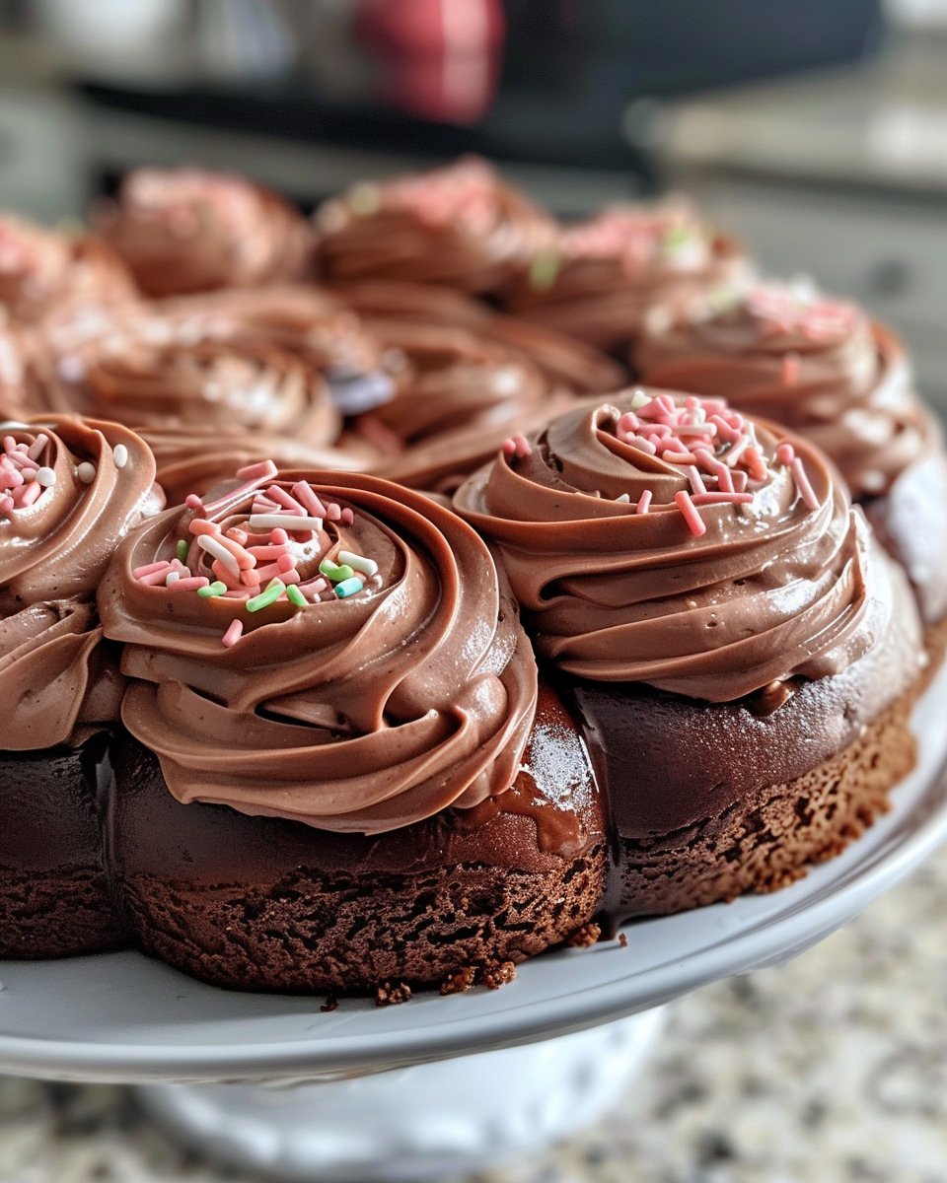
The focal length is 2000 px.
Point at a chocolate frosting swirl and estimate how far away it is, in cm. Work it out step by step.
Location: (330, 667)
Edge pixels: (107, 635), (533, 681)
Apparent size = sqrt((533 - 107)^2 + (681 - 635)^2) = 428 px
Physical size: about 5.9 cm
Distance from the camera = focal length * physical size / apparent size = 2000 * 5.9 / 428 = 27.6 cm
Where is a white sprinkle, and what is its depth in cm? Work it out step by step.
Location: (283, 521)
Edge pixels: (249, 521), (321, 522)
Apparent size = sqrt((321 - 249)^2 + (522 - 521)^2) = 72 px
Physical size: about 1.0 cm
Distance from the camera = focal length * physical size / apparent size = 2000 * 1.0 / 72 = 27.8 cm
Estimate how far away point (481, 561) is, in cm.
29.1
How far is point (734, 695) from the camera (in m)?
0.288
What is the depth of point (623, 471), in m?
0.298
